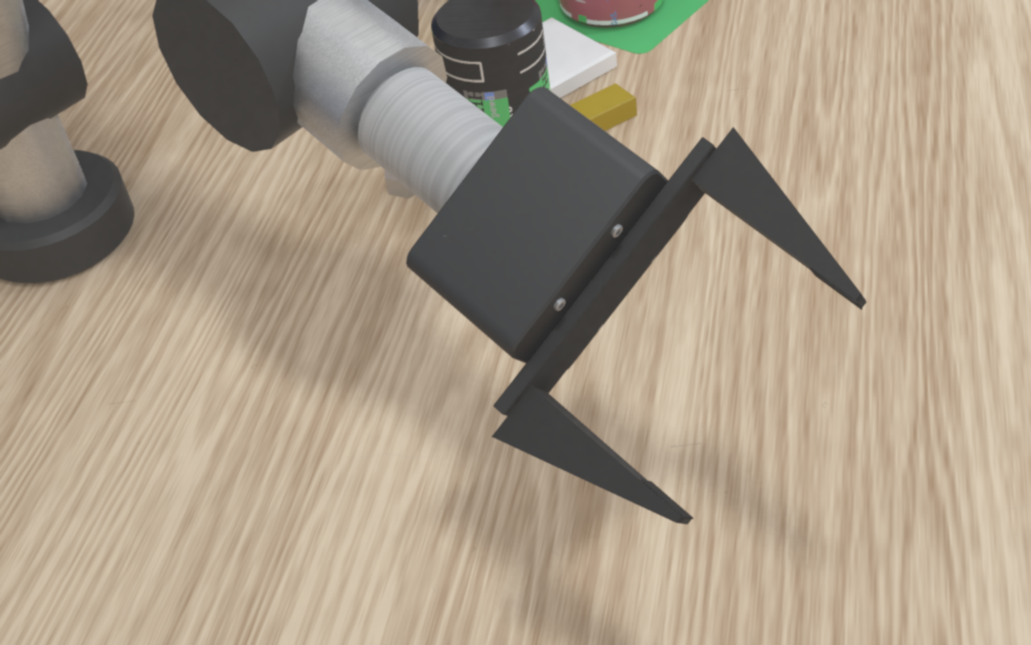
larger camera distance the point at (x=817, y=260) or the point at (x=1022, y=229) = point at (x=1022, y=229)
larger camera distance the point at (x=633, y=619) or the block near (x=608, y=106) = block near (x=608, y=106)
larger camera distance the point at (x=457, y=122) or the point at (x=12, y=172) = point at (x=12, y=172)
depth to the point at (x=484, y=85) (millimetres) = 779
distance from camera to the point at (x=400, y=380) (millimetres) = 742
Distance (the point at (x=400, y=380), the block near (x=608, y=106)) (millimetres) = 258
